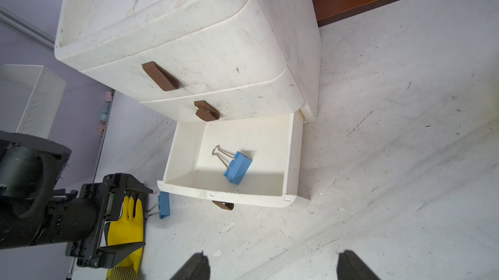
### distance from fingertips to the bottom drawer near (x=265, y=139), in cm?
~29.0cm

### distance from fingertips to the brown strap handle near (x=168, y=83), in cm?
~20.6cm

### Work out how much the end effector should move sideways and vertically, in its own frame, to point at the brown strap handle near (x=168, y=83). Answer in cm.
left 11.6cm, then up 5.7cm

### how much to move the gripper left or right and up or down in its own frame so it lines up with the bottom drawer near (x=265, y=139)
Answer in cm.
left 1.2cm, then down 5.7cm

